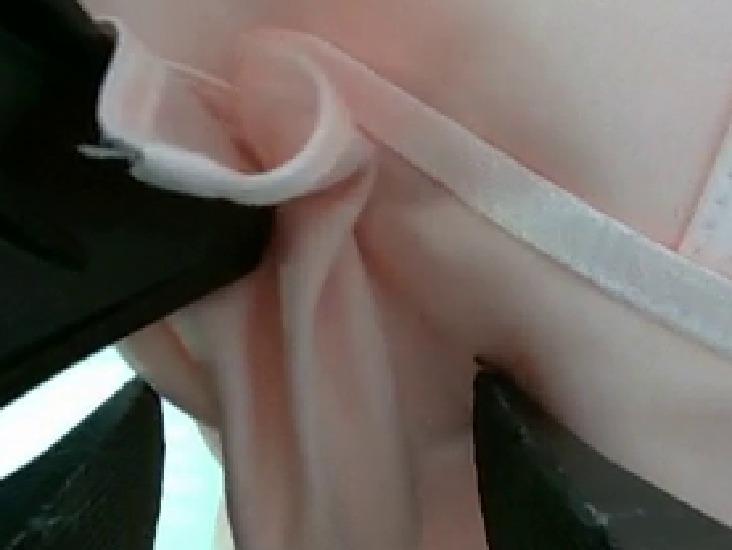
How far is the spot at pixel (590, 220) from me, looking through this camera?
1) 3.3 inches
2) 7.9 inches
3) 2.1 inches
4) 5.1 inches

4) 5.1 inches

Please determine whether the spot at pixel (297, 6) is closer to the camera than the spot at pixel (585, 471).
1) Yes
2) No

2) No

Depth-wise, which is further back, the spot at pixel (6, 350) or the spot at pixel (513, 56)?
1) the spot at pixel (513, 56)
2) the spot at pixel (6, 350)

1) the spot at pixel (513, 56)

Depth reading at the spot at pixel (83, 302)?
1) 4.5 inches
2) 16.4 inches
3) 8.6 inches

1) 4.5 inches

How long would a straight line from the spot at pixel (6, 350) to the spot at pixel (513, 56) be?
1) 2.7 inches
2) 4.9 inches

1) 2.7 inches

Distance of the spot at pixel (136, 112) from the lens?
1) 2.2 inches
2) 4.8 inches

2) 4.8 inches

